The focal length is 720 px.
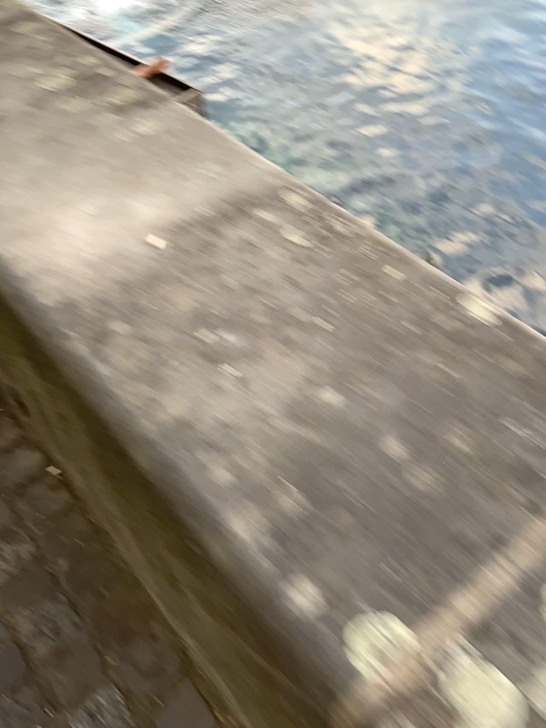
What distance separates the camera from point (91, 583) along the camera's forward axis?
54.6 inches

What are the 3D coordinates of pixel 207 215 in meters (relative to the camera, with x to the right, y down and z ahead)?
(-0.09, -0.21, 1.00)

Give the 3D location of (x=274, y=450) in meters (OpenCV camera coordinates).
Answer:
(0.00, 0.08, 0.71)

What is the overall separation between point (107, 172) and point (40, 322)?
13.0 inches

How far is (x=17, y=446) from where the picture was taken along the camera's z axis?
164 centimetres

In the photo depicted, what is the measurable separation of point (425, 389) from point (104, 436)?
1.31 ft

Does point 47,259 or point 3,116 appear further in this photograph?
point 3,116

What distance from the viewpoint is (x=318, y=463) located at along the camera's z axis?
696mm

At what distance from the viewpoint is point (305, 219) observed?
0.96 metres

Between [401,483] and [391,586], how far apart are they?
10cm

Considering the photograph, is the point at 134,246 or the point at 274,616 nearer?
the point at 274,616

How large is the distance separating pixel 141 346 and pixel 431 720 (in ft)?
1.61

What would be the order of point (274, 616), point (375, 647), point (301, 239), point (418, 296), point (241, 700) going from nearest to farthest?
point (375, 647) → point (274, 616) → point (418, 296) → point (301, 239) → point (241, 700)

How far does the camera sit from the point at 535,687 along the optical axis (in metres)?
0.54

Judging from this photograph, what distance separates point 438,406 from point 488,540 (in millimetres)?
154

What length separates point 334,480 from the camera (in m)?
0.68

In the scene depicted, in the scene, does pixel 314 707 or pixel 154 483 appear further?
pixel 154 483

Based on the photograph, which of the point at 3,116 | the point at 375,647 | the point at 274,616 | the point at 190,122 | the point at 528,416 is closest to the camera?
the point at 375,647

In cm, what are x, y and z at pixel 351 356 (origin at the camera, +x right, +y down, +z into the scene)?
(9, -1, 79)

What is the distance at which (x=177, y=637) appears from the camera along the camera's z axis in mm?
1270

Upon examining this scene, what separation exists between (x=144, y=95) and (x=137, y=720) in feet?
3.50

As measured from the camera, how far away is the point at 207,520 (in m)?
0.67

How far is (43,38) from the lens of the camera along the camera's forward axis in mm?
1492
